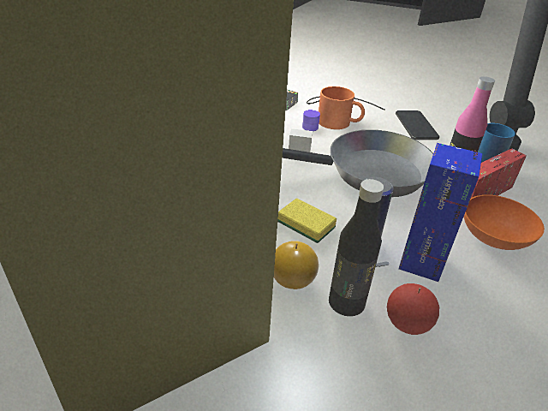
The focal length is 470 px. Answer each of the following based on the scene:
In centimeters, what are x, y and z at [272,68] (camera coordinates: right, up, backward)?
(-0.1, 12.5, -42.5)

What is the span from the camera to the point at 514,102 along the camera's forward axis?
1093 millimetres

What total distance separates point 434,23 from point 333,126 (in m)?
1.142

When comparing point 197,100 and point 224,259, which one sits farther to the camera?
point 224,259

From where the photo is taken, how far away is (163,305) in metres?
0.519

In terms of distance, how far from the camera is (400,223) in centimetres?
92.4

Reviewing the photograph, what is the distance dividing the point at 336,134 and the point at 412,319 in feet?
2.078

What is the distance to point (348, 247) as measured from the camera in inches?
25.82

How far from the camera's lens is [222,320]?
0.595 metres

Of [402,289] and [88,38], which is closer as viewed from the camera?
[88,38]

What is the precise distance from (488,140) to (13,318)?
98.0 centimetres

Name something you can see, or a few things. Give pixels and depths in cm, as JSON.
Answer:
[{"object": "bottle", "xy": [357, 253], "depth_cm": 65.3}, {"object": "cylinder", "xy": [311, 120], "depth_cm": 118.8}, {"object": "bowl", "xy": [503, 223], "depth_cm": 93.1}, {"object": "sponge", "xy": [306, 220], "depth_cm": 87.9}]

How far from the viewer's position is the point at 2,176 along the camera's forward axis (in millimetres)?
345

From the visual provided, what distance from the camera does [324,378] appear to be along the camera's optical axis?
0.645m

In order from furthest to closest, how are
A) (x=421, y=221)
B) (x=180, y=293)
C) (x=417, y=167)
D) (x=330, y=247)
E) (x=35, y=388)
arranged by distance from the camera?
1. (x=417, y=167)
2. (x=330, y=247)
3. (x=421, y=221)
4. (x=35, y=388)
5. (x=180, y=293)

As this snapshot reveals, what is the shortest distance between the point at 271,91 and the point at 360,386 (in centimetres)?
42.6

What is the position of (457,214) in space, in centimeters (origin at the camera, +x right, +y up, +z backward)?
(28.2, -1.4, -71.5)

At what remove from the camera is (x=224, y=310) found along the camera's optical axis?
1.923 feet
